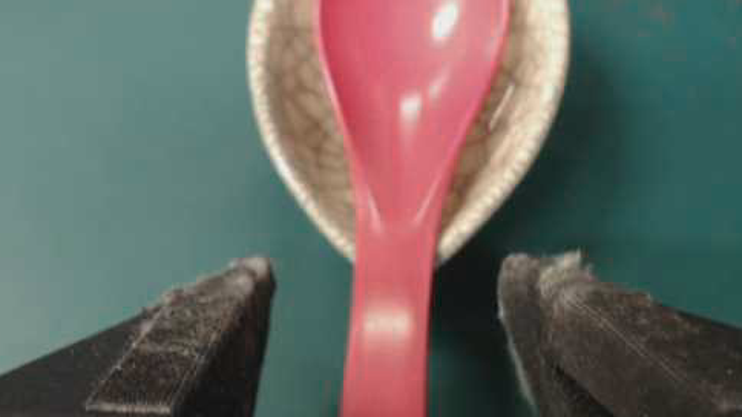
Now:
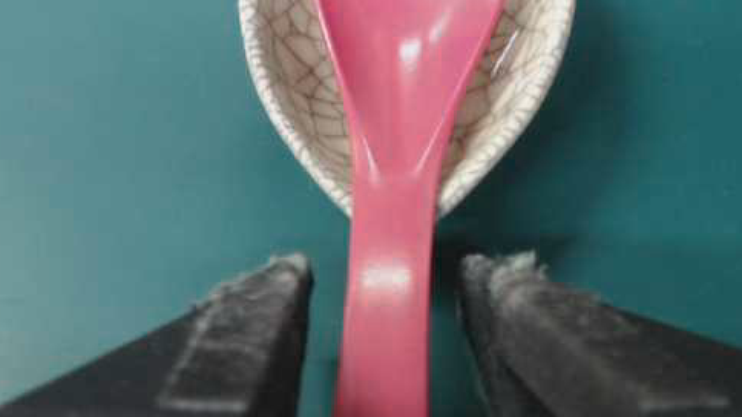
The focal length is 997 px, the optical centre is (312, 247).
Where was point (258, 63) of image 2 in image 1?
[266, 118]
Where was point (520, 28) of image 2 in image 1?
[516, 84]
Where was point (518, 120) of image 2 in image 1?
[515, 171]
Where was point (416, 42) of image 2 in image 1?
[417, 96]
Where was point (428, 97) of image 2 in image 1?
[428, 149]
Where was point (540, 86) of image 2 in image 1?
[535, 139]
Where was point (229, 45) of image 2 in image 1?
[239, 101]
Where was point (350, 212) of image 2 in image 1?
[353, 259]
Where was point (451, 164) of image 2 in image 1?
[450, 214]
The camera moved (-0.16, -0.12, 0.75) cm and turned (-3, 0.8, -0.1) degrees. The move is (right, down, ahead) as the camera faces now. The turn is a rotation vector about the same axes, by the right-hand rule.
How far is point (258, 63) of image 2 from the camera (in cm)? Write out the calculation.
Same point in image 1: (266, 118)
Lens distortion: small
With the camera's turn undone = (266, 118) rotated by (3, -0.8, 0.1) degrees = (252, 64)
Shift in x = 252 - 258 = -6 px, too small to triangulate
Estimated depth ≈ 17.7 cm
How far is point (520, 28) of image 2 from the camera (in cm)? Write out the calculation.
Same point in image 1: (516, 84)
Lens distortion: small
With the camera's turn undone = (516, 84) rotated by (3, -0.8, 0.1) degrees = (504, 31)
Shift in x = 504 - 520 = -16 px
Pixels from centre = 504 - 312 = 192 px
Depth = (focal length * move right - pixels from centre * move ahead) / shift = (997 * (-0.16) - 192 * 0.75) / (-16) = (-159.52 - 144) / (-16) = -303.52 / (-16) = 19.0 cm
